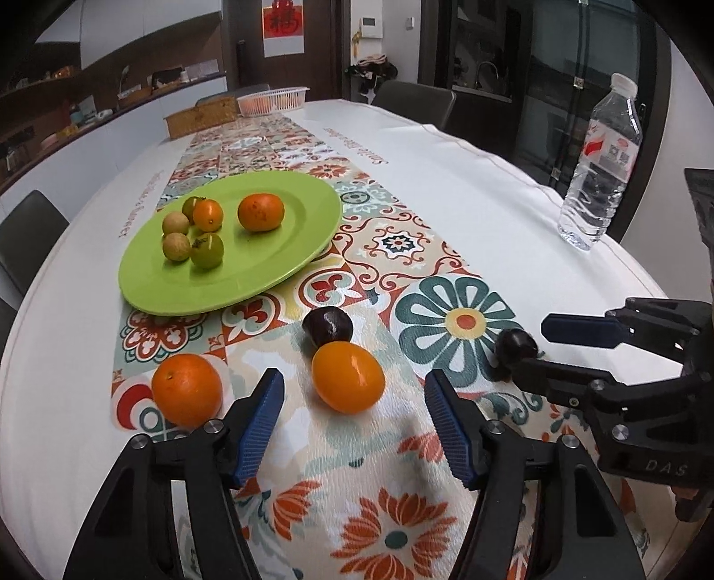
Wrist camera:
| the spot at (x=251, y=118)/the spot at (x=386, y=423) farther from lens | the spot at (x=251, y=118) |
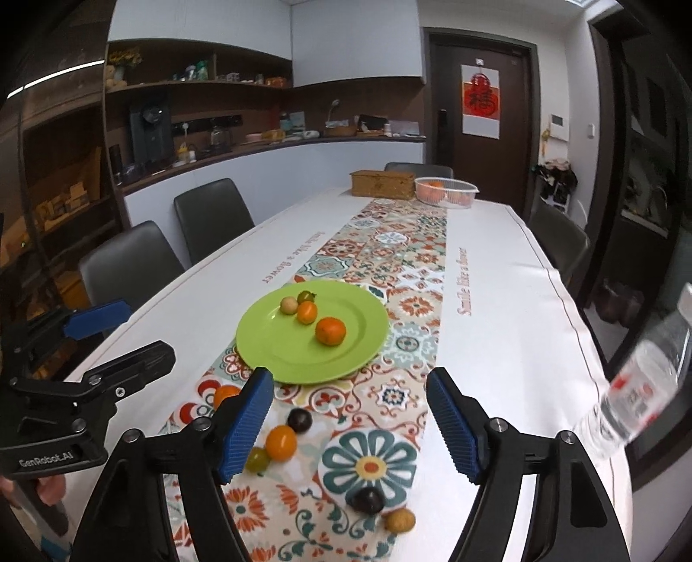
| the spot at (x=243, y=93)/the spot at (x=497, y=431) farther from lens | the spot at (x=243, y=93) |
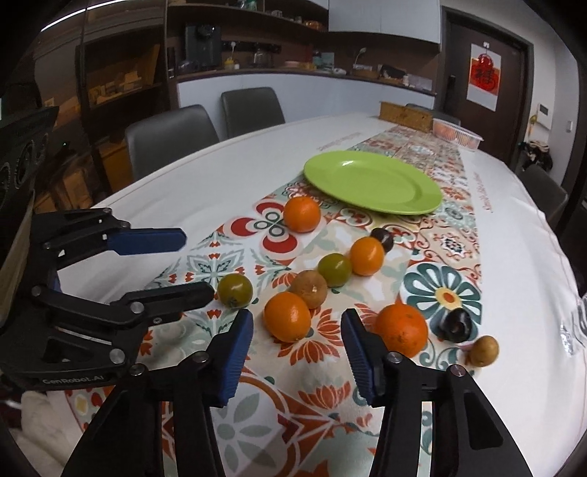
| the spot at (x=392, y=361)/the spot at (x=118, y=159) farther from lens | the spot at (x=118, y=159) |
